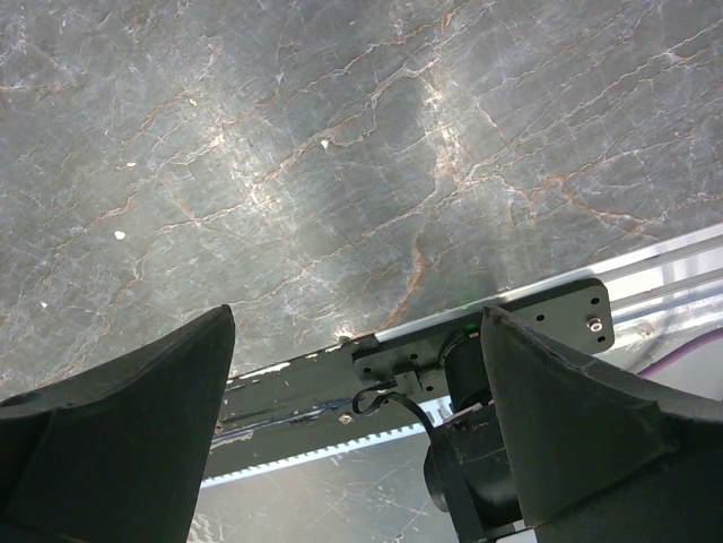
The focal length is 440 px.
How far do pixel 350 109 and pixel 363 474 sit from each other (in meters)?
0.357

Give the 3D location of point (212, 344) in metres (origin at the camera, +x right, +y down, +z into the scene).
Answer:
(-0.043, 0.021, 0.129)

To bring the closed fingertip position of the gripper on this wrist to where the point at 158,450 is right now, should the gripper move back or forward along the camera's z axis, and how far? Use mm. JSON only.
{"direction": "back", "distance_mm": 55}

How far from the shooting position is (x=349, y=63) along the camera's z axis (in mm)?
244

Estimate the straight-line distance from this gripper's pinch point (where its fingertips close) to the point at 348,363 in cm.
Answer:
22.4

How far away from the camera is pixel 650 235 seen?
30.2 centimetres

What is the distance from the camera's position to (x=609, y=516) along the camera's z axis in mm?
76

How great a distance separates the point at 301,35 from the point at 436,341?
22.9 cm

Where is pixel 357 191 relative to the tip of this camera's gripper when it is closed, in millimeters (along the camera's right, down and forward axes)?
(-1, -69, 136)

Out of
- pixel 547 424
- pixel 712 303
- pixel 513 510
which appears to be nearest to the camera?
pixel 547 424

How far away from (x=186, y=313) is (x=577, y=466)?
0.311 meters

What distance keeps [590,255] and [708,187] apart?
0.081 meters

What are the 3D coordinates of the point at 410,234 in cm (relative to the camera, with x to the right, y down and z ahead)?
(3.4, -2.6, 30.2)

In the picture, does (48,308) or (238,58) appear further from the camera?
(48,308)

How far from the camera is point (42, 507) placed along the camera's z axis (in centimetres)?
6.3

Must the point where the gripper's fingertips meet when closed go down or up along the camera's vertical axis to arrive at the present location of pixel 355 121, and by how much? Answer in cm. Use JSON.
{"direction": "up", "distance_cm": 10.6}

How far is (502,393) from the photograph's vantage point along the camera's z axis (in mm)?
127

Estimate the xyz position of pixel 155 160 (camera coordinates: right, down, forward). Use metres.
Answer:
(-0.129, -0.070, 0.274)

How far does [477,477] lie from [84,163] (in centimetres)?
29.8

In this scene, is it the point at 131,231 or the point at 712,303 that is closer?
the point at 131,231

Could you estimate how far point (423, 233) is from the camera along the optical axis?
0.991 feet

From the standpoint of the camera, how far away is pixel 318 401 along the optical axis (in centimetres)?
39.0

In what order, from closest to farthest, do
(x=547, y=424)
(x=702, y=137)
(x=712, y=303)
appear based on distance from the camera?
(x=547, y=424)
(x=702, y=137)
(x=712, y=303)

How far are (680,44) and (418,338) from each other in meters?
0.243

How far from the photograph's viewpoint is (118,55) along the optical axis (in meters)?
0.242

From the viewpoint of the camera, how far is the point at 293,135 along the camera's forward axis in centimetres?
26.6
